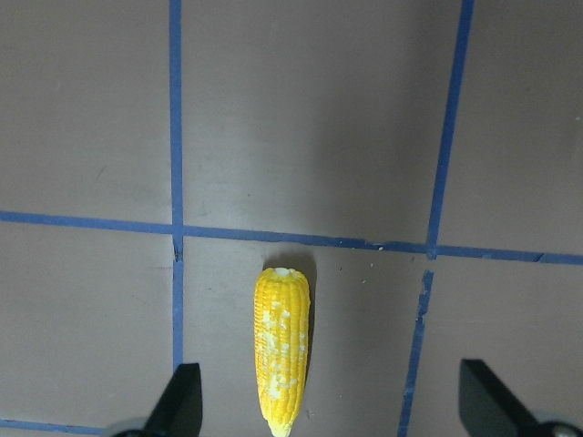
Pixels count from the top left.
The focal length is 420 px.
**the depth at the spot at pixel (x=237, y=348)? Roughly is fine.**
17 in

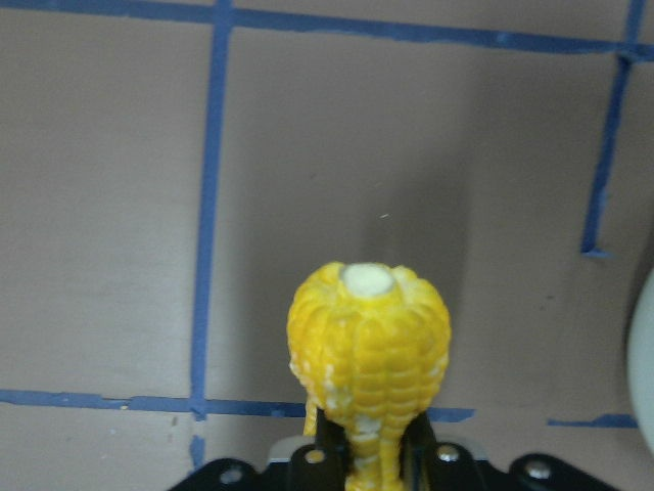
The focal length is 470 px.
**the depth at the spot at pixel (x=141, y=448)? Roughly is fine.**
12 in

